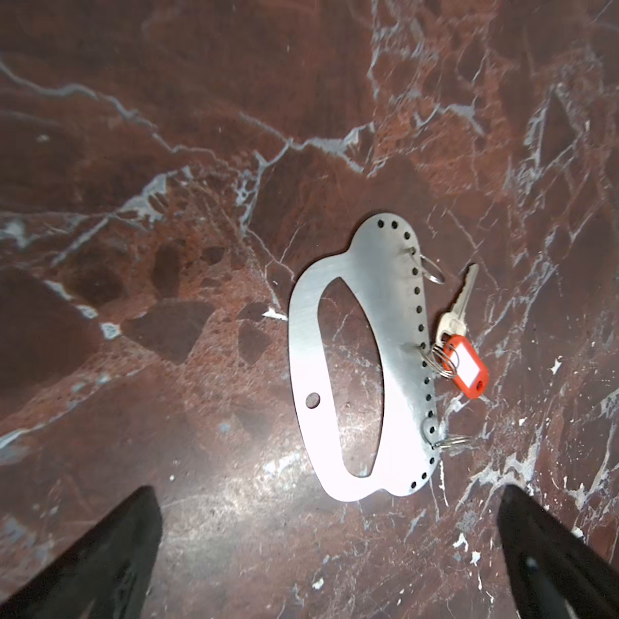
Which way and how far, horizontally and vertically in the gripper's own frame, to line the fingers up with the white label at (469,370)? 9.0 cm right, 4.1 cm down
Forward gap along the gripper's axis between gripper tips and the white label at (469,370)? 11.4 cm
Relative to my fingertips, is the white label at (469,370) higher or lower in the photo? higher
